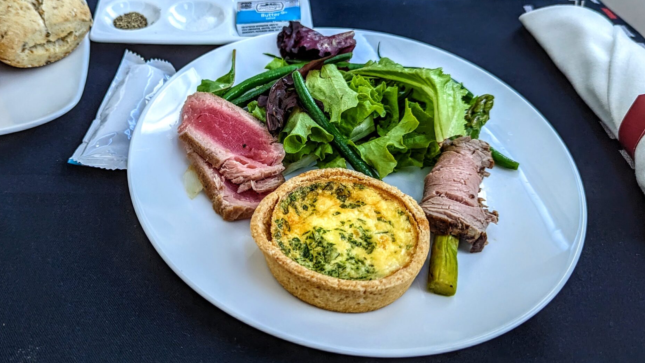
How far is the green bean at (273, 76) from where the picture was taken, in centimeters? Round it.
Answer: 42 cm.
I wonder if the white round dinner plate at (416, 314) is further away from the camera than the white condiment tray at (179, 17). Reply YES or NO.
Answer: NO.
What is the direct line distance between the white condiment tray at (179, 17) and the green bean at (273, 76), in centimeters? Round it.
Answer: 10 cm.
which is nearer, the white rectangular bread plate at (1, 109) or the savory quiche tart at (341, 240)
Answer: The savory quiche tart.
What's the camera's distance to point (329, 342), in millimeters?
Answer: 311 mm.
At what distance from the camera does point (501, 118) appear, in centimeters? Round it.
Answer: 41 cm.
